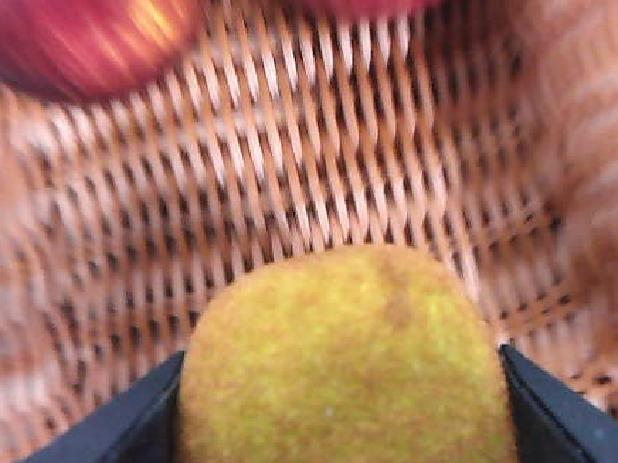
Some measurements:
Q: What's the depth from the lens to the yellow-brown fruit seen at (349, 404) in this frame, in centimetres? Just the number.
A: 9.4
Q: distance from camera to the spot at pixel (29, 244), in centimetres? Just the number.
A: 17.0
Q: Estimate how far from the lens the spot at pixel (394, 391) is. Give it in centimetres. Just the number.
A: 9.4
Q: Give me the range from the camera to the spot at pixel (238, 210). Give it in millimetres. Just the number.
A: 172
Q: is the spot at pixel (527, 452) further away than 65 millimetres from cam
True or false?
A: true
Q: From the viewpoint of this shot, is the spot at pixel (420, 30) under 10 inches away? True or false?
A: true
